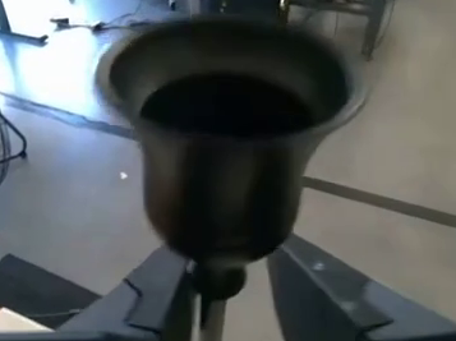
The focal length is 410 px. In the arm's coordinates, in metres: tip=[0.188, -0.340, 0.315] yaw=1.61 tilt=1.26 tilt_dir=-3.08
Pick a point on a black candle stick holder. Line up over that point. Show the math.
Black candle stick holder: at (222, 151)
Spot straight below the gripper: (240, 241)
Error right in the image: about -0.005 m
Error up in the image: about -0.024 m, after correcting for the viewing angle (in raw pixels, the point is above the landing spot)
Image right, in the arm's axes = (cos(yaw), sin(yaw)) = (cos(1.61), sin(1.61)) = (-0.039, 0.999)
Image up, in the arm's axes = (-sin(yaw), cos(yaw)) = (-0.999, -0.039)
Move = error right * image right + error up * image up = -0.005 * (-0.039, 0.999) + (-0.024) * (-0.999, -0.039) = (0.024, -0.004) m
Goal = tip + move = (0.188, -0.340) + (0.024, -0.004) = (0.212, -0.344) m
Distance to move = sqrt(0.024^2 + (-0.004)^2) = 0.024 m
Lined up already (within 0.02 m)? 0.024 >= 0.02, so no
